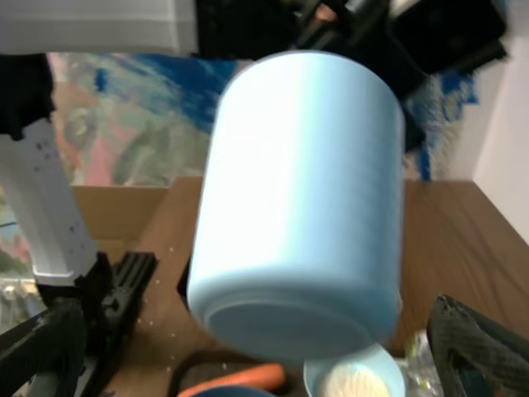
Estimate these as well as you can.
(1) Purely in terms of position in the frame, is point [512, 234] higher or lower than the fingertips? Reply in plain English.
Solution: Point [512, 234] is higher in the frame.
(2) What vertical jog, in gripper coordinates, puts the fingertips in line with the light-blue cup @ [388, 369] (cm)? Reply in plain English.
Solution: The TCP, moving up or down in gripper coordinates to center on the light-blue cup @ [388, 369], needs to go 32.0 centimeters down.
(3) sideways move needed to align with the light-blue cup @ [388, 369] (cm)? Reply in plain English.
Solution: The sideways correction needed to align the end effector with the light-blue cup @ [388, 369] is 16.7 centimeters to the right.
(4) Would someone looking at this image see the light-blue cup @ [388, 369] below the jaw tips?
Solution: Yes.
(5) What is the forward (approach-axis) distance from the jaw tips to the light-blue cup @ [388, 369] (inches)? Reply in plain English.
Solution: The light-blue cup @ [388, 369] lies ahead of the gripper tips, along the gripper axis, by 9.9 inches.
